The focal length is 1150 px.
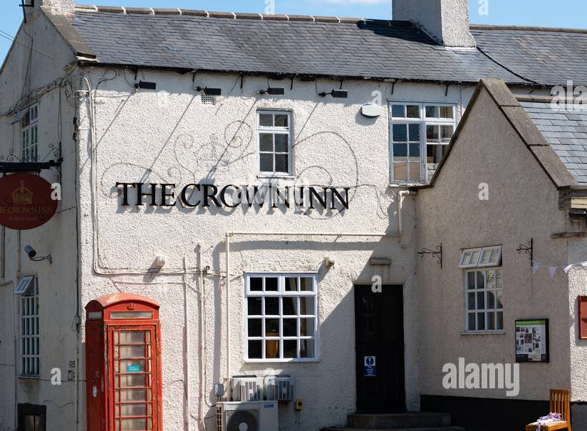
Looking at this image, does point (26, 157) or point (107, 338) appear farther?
point (26, 157)

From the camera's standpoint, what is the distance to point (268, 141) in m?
20.3

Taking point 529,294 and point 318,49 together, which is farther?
point 318,49

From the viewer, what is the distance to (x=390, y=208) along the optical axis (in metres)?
20.8

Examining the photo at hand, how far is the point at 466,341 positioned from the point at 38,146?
8.43m

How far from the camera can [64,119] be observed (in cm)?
1971

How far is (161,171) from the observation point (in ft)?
63.9

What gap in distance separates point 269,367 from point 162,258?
8.68 feet

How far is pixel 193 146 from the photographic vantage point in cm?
1970

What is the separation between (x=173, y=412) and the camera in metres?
18.9

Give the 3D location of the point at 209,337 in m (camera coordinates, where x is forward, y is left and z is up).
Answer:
(19.32, 1.41, -2.06)

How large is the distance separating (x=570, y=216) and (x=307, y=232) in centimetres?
529

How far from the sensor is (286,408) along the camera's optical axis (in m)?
19.6

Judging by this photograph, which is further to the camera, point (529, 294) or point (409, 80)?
point (409, 80)

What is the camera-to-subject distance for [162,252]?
19330 mm

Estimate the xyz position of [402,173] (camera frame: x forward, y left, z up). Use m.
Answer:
(21.15, -2.01, 0.78)

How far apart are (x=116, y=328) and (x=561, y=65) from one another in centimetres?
1082

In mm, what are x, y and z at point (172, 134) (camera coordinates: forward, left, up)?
(19569, 2077, 1382)

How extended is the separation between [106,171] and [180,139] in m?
1.42

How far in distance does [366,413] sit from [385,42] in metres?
7.42

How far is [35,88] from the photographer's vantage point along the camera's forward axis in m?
21.3
